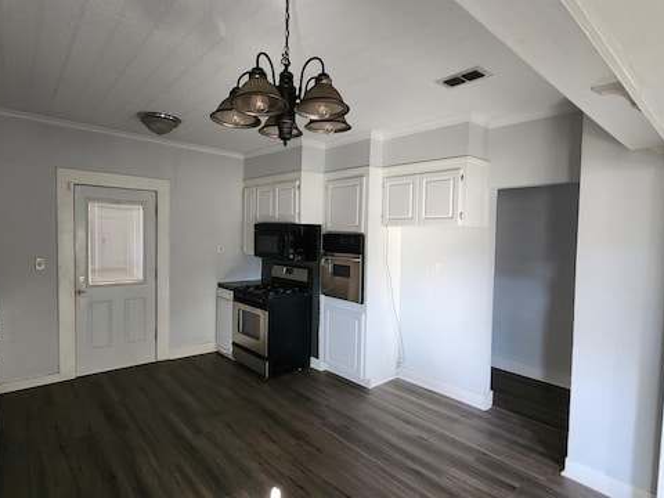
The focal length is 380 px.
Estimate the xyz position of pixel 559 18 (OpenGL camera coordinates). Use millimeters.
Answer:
(494, 503, -860)

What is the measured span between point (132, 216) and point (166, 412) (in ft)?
6.96

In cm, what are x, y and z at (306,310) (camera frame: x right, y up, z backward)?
(-30, -70, -433)

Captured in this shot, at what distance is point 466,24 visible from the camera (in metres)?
1.83

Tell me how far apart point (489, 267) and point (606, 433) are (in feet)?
4.72

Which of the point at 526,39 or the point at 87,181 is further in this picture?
the point at 87,181

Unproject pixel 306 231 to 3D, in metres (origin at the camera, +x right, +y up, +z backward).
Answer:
(-0.29, 0.19, -4.20)

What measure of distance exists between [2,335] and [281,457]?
2.82 meters

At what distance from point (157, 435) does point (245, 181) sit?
3.08 meters

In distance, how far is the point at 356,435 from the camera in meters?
3.01

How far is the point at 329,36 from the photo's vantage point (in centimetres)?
198

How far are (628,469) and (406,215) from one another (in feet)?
7.73

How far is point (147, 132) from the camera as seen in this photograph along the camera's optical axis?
12.9ft

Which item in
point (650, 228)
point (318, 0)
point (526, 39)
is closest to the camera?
point (526, 39)

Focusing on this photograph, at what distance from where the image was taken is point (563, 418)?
11.1ft

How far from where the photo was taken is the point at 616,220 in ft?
7.95

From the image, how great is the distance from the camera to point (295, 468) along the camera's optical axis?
2.56 meters

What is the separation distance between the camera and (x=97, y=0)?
1.68 m

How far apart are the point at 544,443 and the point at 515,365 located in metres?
1.49

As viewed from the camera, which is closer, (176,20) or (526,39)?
(526,39)

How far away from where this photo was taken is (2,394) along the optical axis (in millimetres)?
3341

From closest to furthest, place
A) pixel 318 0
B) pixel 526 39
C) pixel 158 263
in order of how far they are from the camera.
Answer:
1. pixel 526 39
2. pixel 318 0
3. pixel 158 263

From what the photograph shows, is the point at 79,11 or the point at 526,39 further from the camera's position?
the point at 79,11
